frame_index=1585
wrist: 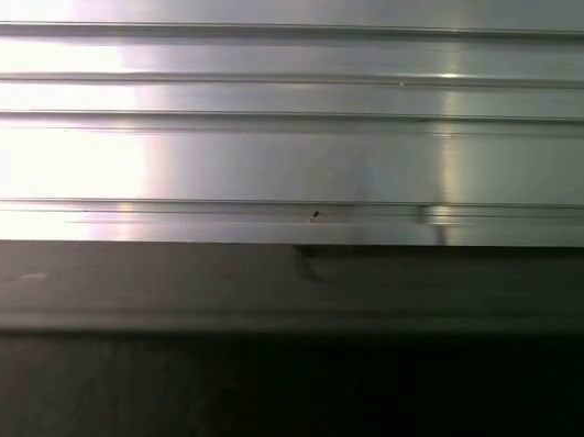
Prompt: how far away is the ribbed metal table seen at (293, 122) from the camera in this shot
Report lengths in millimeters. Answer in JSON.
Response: {"result_mm": 204}

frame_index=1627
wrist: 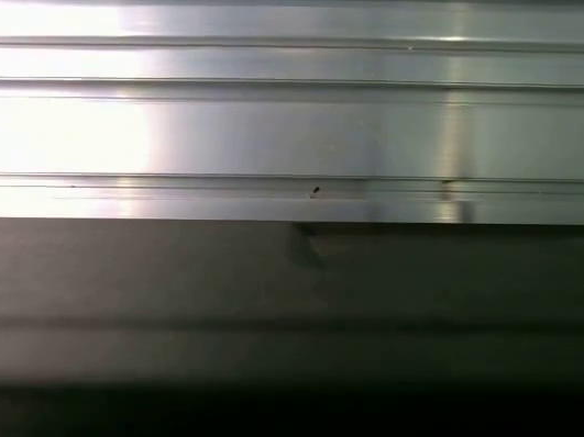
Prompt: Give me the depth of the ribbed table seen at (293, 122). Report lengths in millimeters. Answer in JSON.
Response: {"result_mm": 190}

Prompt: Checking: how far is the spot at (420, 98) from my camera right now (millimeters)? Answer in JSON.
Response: {"result_mm": 189}

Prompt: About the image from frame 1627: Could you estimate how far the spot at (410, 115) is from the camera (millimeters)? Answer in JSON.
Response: {"result_mm": 192}

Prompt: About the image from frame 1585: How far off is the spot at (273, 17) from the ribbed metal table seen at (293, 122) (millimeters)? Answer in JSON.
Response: {"result_mm": 47}

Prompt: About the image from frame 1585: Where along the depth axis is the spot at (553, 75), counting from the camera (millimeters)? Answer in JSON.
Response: {"result_mm": 197}

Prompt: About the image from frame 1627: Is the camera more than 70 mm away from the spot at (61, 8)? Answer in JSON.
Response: {"result": true}

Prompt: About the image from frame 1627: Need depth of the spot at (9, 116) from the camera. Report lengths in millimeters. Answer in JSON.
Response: {"result_mm": 185}

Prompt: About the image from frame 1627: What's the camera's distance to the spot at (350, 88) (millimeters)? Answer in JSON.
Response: {"result_mm": 186}

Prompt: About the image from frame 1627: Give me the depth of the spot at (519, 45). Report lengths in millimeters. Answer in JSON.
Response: {"result_mm": 182}

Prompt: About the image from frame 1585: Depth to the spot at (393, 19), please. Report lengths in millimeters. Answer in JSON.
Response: {"result_mm": 194}

